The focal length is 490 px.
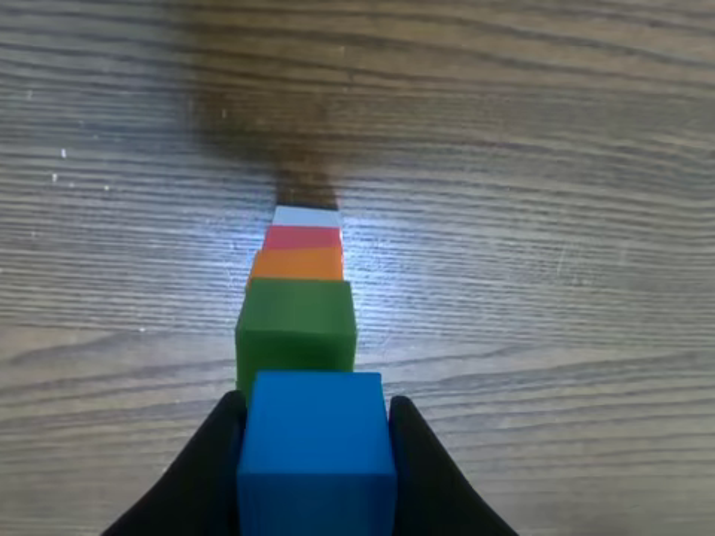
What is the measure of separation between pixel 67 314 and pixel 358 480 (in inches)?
7.36

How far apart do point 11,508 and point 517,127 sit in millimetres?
316

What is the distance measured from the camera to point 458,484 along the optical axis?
7.0 cm

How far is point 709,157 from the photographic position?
0.678ft

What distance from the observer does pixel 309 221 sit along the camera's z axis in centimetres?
19.0

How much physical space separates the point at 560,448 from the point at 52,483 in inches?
10.50

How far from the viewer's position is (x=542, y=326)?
230mm

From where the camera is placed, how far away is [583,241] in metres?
0.216

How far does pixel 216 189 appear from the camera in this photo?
0.635ft

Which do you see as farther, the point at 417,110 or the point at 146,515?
the point at 417,110

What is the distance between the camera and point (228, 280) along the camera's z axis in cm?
20.9

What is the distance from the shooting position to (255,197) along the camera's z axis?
19.6cm

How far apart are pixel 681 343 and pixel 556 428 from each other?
0.070 m

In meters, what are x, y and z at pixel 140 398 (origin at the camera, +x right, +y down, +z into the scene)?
(-0.105, 0.063, 0.227)

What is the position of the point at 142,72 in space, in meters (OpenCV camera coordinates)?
(-0.080, -0.073, 0.175)

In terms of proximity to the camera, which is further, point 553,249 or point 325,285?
point 553,249

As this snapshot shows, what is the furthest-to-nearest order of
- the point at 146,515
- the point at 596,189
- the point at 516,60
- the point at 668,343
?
the point at 668,343 → the point at 596,189 → the point at 516,60 → the point at 146,515
